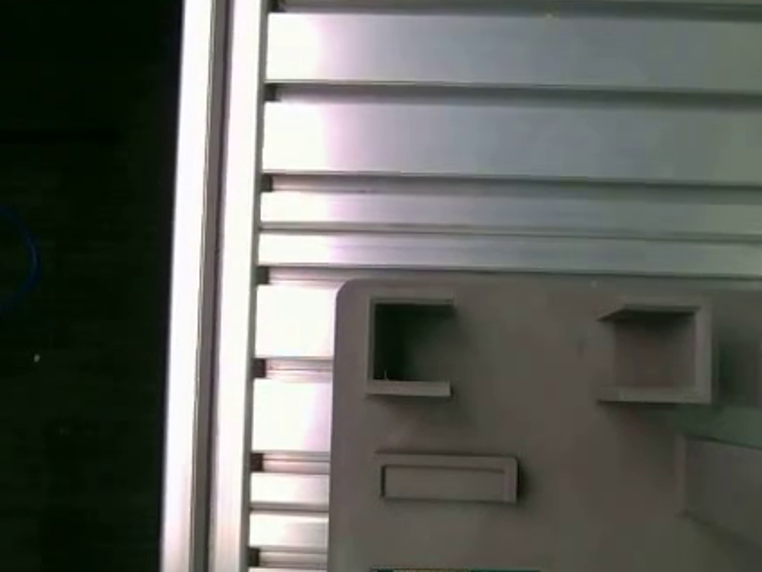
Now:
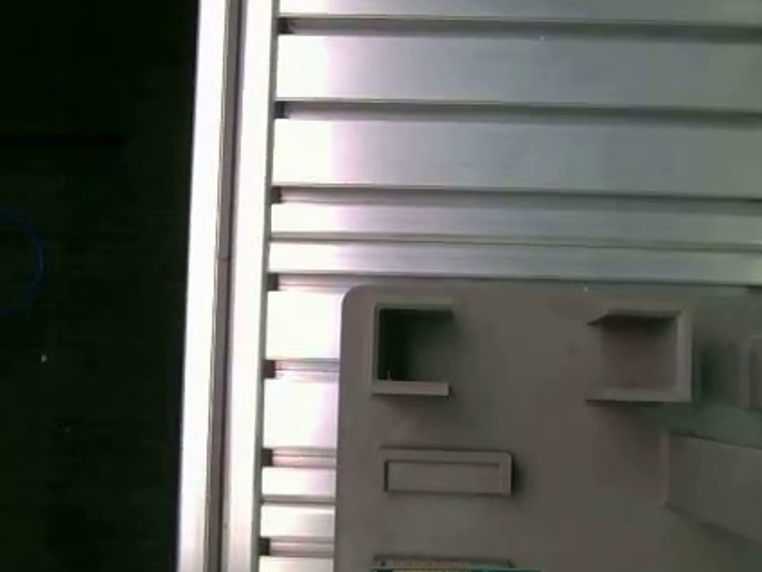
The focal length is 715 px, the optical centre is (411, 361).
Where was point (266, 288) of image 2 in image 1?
[256, 282]
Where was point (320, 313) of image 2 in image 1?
[313, 309]
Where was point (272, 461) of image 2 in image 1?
[262, 466]
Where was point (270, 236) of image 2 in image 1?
[260, 226]
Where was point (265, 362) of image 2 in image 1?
[254, 361]
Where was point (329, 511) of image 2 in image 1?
[322, 520]
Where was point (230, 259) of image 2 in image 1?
[218, 251]
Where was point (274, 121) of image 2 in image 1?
[264, 104]
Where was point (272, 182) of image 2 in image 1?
[262, 169]
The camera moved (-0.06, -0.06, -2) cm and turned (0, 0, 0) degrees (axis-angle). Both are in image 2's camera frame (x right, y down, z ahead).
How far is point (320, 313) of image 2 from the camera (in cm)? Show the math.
Same point in image 1: (313, 309)
Lens distortion: small
With the camera's turn undone = (313, 309) rotated by (0, 0, 0) degrees = (313, 309)
Disparity in x = 313 − 320 = -7 px, too small to triangulate
Depth ≈ 32.4 cm
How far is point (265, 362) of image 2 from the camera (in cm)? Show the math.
Same point in image 1: (254, 361)
Lens distortion: small
With the camera's turn undone = (254, 361) rotated by (0, 0, 0) degrees = (254, 361)
Disparity in x = 254 − 265 = -11 px
Pixels from centre = 254 − 411 = -157 px
Depth = (focal length × move right − pixels from centre × move ahead) / disparity = (715 × (-0.06) − (-157) × (-2)) / (-11) = (-42.9 − 314) / (-11) = -356.9 / (-11) = 32.4 cm
